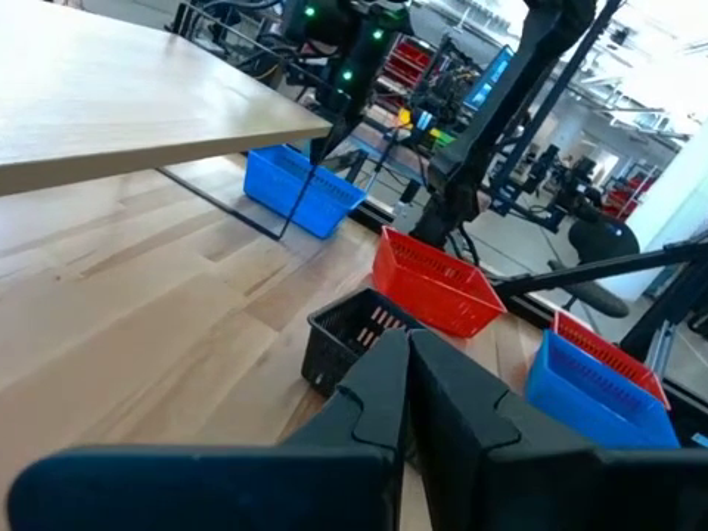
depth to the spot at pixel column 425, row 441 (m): 0.084
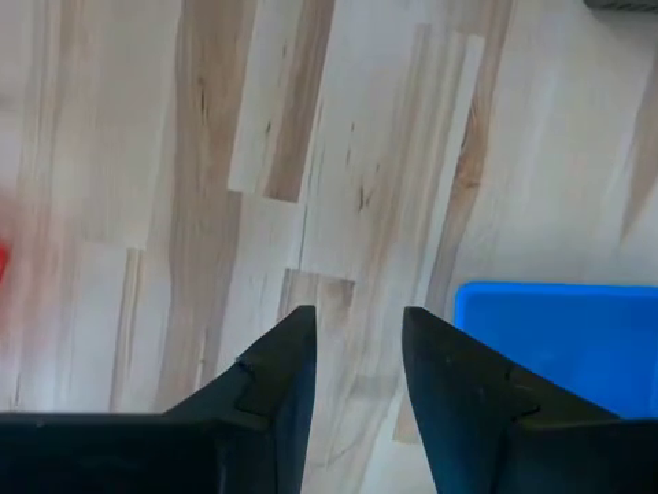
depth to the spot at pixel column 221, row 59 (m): 0.263
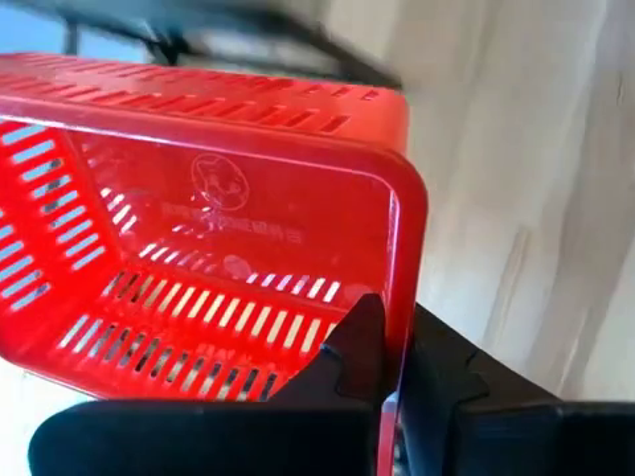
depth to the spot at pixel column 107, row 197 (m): 0.177
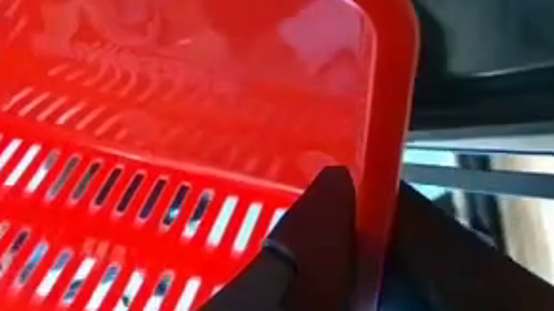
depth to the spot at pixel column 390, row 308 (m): 0.084
